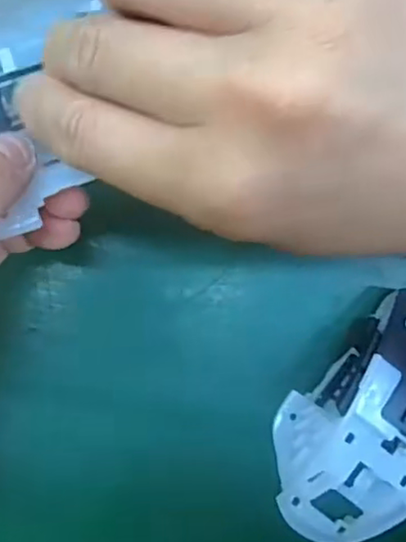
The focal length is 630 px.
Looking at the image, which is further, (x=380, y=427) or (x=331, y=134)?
(x=380, y=427)

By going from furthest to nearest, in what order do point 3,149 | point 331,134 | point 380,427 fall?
1. point 380,427
2. point 3,149
3. point 331,134

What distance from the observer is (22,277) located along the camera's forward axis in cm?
25.9

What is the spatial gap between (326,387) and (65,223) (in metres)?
0.14

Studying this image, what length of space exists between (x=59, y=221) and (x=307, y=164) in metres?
0.10

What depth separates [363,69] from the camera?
13.0cm

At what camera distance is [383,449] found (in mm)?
260

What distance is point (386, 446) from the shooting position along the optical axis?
26.1cm

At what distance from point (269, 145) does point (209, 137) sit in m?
0.01

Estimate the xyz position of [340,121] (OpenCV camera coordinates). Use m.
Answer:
(0.028, -0.031, 0.130)

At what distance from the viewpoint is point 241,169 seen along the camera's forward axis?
0.13 metres

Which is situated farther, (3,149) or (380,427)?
(380,427)

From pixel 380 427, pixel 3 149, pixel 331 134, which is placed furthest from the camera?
pixel 380 427

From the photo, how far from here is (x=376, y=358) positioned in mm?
259

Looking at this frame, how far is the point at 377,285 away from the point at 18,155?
0.18 meters

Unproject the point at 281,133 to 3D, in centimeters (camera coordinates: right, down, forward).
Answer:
(1.5, -2.7, 12.6)

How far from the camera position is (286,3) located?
126 mm

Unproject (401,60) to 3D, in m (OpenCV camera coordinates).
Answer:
(0.042, -0.046, 0.137)

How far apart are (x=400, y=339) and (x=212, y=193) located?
16.0cm

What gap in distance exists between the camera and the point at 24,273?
0.26 m

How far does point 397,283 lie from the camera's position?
0.29 meters
